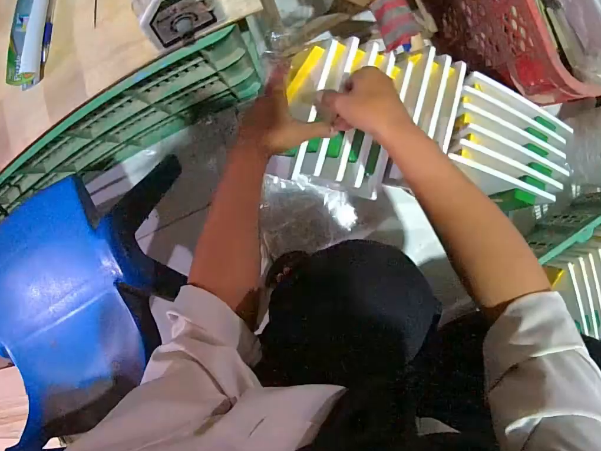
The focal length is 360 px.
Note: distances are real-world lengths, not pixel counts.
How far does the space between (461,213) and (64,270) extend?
439mm

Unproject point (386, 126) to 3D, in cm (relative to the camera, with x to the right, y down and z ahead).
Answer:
(8.0, -9.6, 33.0)

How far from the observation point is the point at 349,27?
619mm

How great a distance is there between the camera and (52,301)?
1.227 feet

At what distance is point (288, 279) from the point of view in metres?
0.343

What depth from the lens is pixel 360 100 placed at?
0.345 meters

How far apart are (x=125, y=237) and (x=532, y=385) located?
424 mm

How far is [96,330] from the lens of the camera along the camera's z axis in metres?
0.373

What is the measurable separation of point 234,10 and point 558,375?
427mm

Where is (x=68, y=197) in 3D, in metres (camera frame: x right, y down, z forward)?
(-0.282, -0.039, 0.372)

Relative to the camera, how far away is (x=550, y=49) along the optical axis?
12.94 inches

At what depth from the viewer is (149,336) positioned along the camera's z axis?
42.2 cm

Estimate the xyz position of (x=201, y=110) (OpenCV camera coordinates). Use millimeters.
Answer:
(-174, -200, 591)

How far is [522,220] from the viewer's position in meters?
0.664

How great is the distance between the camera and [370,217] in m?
0.664
